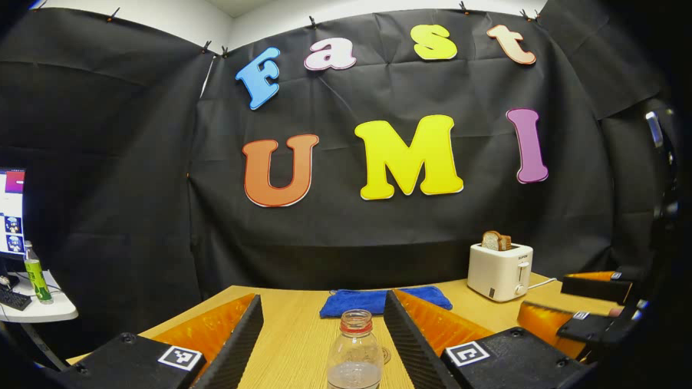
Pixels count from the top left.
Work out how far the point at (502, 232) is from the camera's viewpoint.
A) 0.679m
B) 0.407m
A
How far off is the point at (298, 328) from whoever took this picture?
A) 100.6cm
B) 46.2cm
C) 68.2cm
B
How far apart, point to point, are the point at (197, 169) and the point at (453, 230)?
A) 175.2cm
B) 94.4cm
B
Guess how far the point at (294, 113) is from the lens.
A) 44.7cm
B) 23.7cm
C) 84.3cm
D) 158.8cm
C
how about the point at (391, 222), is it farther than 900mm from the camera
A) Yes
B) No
B
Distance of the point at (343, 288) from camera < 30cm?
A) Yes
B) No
B
